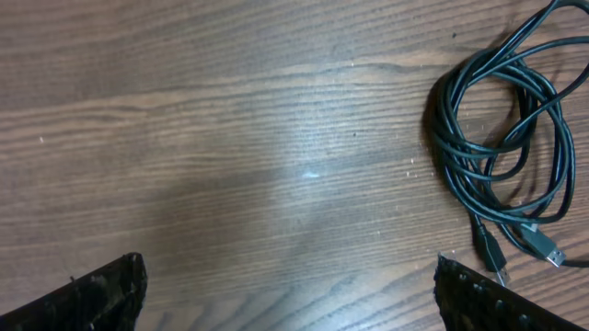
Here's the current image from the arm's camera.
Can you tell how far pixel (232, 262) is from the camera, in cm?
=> 22.3
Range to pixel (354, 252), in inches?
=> 9.1
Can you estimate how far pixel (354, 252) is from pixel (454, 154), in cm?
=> 10.2
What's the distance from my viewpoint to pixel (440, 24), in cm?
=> 23.5
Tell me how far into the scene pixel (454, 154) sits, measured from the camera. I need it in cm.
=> 21.2
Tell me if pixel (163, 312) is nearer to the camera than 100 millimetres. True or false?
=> false
